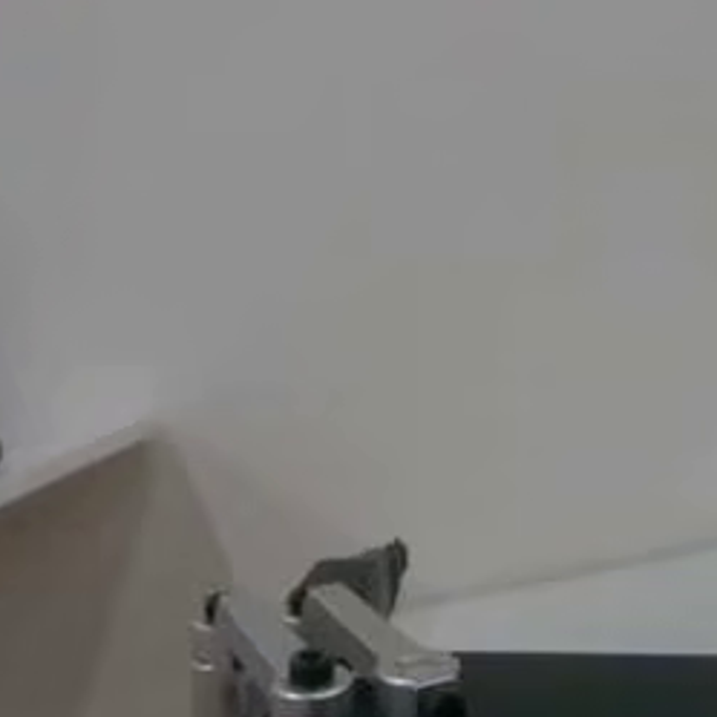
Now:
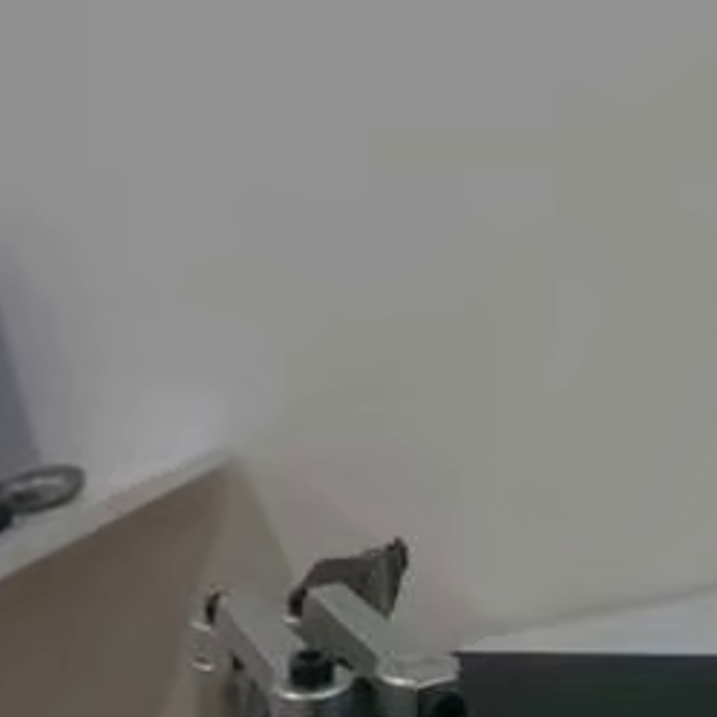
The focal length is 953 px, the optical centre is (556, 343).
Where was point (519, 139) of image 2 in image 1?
[450, 108]
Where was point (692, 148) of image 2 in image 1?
[623, 119]
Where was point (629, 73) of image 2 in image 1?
[560, 43]
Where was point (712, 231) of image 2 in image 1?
[643, 203]
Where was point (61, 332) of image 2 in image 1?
out of view
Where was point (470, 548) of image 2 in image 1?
[402, 520]
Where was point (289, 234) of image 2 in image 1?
[217, 203]
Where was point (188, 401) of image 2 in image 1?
[114, 373]
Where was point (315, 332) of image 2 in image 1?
[244, 303]
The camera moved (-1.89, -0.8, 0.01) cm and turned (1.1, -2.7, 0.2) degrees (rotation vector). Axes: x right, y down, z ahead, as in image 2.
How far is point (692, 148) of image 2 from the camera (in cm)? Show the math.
In image 1: (623, 119)
Lens distortion: small
Without the rotation = (623, 119) rotated by (-1.1, 2.7, -0.2) degrees = (667, 137)
Disparity in x = 667 - 692 = -25 px
Pixels from centre = 667 - 556 = 111 px
Depth = (focal length * move right - pixels from centre * move ahead) / disparity = (953 * (-1.89) - 111 * 0.01) / (-25) = (-1801.17 - 1.11) / (-25) = -1802.28 / (-25) = 72.1 cm
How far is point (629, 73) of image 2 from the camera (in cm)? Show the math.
In image 1: (560, 43)
Lens distortion: small
Without the rotation = (560, 43) rotated by (-1.1, 2.7, -0.2) degrees = (604, 63)
Disparity in x = 604 - 629 = -25 px
Pixels from centre = 604 - 556 = 48 px
Depth = (focal length * move right - pixels from centre * move ahead) / disparity = (953 * (-1.89) - 48 * 0.01) / (-25) = (-1801.17 - 0.48) / (-25) = -1801.65 / (-25) = 72.1 cm
